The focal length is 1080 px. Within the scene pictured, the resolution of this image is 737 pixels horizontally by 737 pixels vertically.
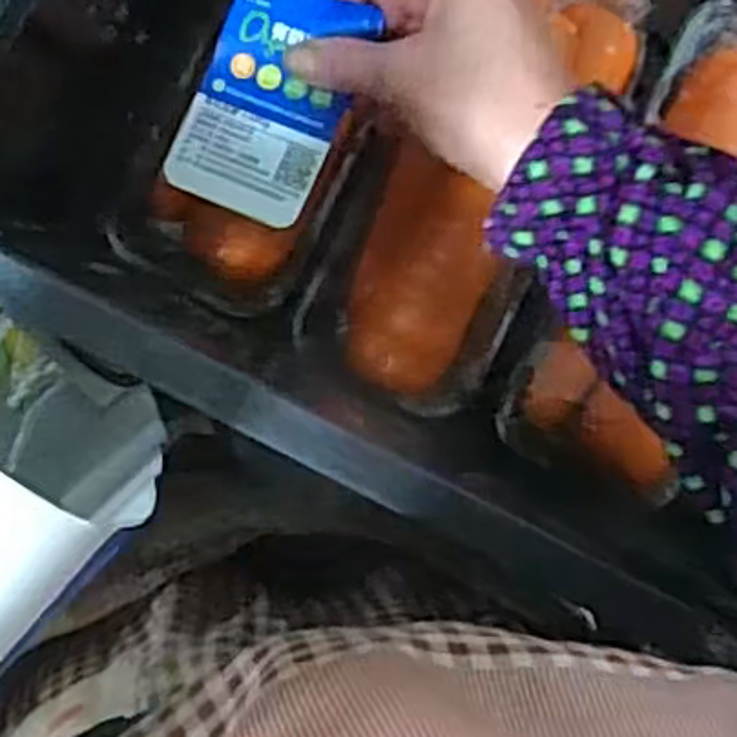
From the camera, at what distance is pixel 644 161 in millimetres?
350

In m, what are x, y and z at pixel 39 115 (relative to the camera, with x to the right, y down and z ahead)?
(-0.145, -0.112, 0.461)

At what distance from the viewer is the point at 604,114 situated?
35.9 cm

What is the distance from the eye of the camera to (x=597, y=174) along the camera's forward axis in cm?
34.9

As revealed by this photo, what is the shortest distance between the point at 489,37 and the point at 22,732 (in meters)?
0.300

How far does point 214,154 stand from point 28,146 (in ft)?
0.312

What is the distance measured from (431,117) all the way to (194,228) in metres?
0.153

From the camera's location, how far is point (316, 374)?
0.508 metres

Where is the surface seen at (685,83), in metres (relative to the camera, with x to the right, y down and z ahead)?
(0.149, -0.136, 0.507)

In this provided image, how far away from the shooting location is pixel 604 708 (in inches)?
9.88

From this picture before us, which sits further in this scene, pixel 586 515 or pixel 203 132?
pixel 586 515

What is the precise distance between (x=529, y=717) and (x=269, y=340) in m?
0.288

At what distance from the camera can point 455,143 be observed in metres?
0.379

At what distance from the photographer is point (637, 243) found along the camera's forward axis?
348 millimetres

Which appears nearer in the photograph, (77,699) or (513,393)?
(77,699)

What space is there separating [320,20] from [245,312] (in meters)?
0.146

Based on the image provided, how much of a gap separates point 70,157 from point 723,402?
0.301 meters

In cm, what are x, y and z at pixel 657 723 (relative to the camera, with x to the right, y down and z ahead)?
(6.3, 7.7, 24.9)

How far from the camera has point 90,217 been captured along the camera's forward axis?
1.608ft

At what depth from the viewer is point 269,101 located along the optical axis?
429 millimetres
